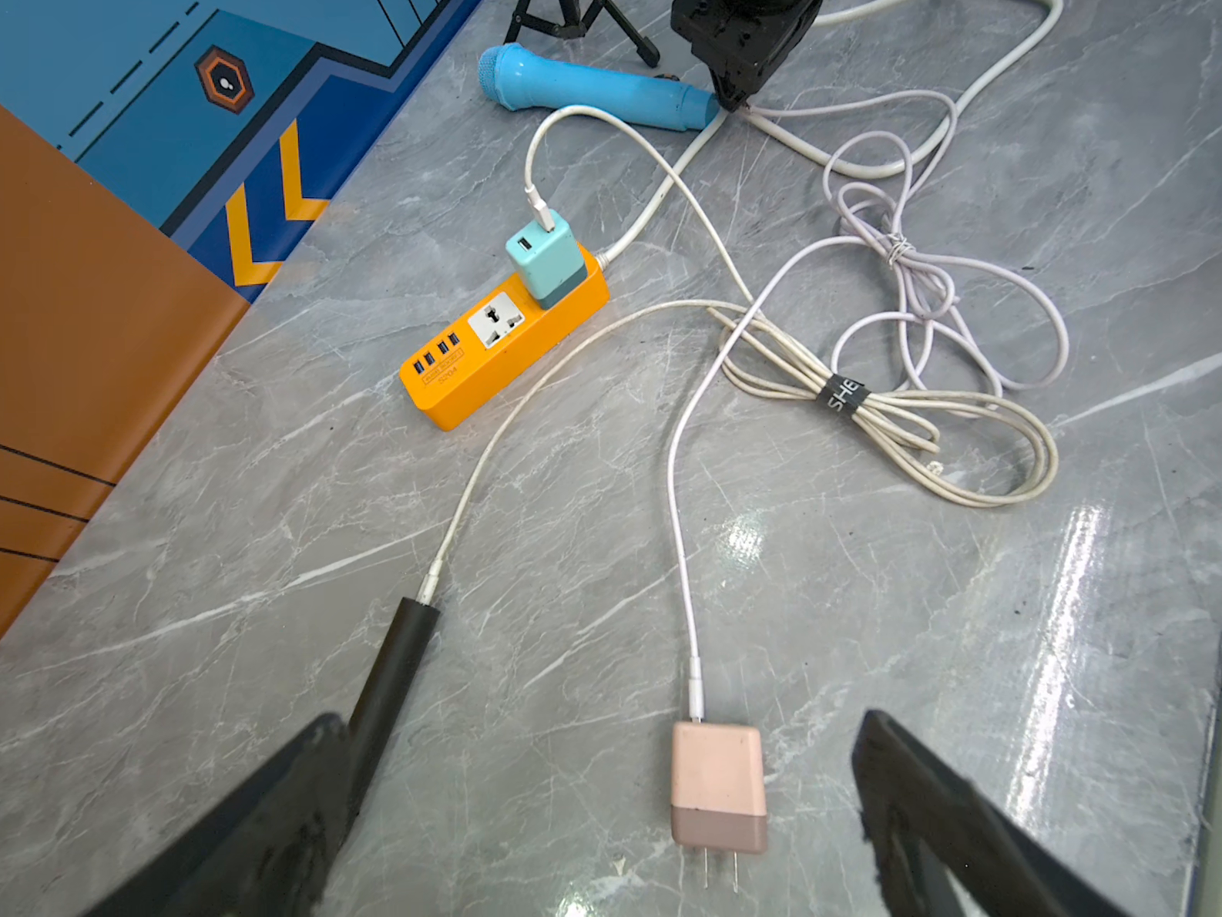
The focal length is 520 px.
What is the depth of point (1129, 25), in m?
0.36
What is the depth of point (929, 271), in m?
0.32
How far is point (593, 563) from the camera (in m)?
0.31
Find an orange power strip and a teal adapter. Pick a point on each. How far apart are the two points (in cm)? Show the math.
Orange power strip: pixel (505, 344), depth ≈ 35.9 cm
Teal adapter: pixel (546, 260), depth ≈ 32.8 cm
Offset in the image plane ≈ 5.4 cm
Depth offset = 35.9 - 32.8 = 3.1 cm
Distance = √(offset in the image plane² + depth offset²) = √(5.4² + 3.1²) = 6.2 cm
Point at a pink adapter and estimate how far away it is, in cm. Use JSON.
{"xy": [716, 783], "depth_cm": 23.2}
